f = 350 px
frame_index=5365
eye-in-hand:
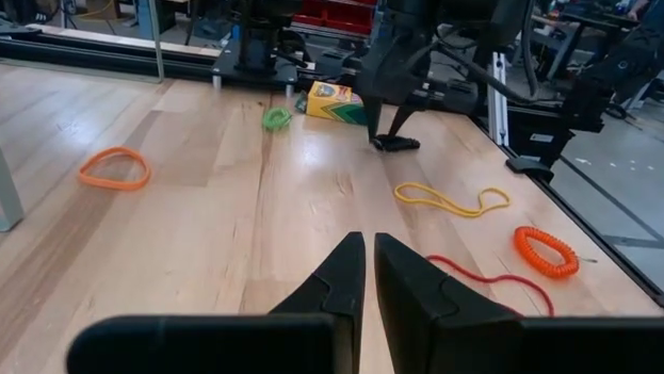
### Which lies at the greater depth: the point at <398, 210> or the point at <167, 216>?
point at <398, 210>

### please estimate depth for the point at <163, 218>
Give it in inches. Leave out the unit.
10.7

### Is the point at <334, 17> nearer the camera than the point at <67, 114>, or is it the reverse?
point at <67, 114>

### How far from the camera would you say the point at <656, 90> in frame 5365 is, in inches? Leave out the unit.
153.5

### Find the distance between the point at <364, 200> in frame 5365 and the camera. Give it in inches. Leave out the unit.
13.2

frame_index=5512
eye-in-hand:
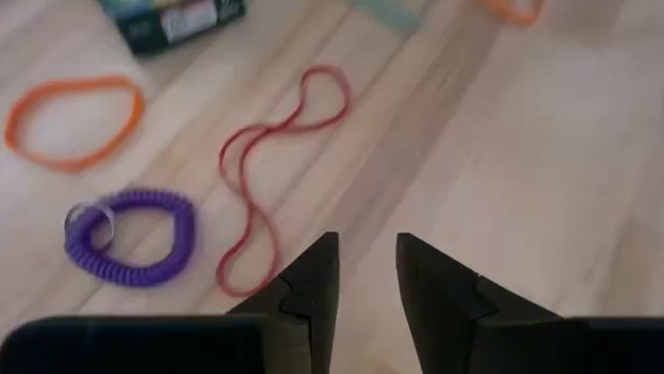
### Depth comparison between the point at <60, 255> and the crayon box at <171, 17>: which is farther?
crayon box at <171, 17>

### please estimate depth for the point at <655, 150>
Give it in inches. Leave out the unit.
8.0

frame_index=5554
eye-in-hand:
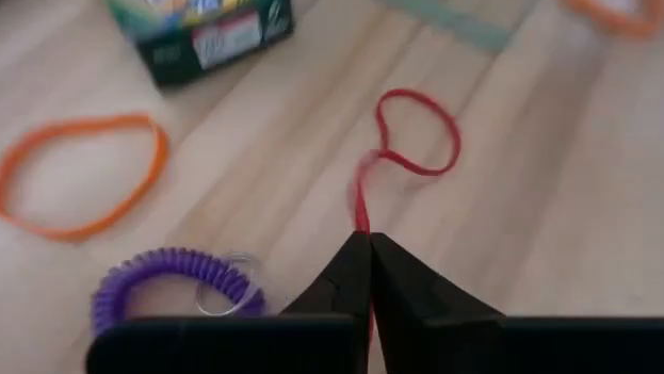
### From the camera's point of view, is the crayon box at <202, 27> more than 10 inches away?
No

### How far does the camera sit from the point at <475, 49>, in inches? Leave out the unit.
6.7

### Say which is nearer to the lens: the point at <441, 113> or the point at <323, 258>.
point at <323, 258>

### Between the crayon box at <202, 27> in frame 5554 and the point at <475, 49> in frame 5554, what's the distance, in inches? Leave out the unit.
5.0

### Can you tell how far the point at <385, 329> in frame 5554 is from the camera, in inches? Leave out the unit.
3.2

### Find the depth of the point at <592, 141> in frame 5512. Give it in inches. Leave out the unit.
8.0

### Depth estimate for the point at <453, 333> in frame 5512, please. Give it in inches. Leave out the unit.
2.5

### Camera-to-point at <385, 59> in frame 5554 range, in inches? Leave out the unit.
6.6

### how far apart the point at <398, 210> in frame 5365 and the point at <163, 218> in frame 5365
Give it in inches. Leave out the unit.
8.0

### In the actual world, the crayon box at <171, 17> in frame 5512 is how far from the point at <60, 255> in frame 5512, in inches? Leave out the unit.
5.1

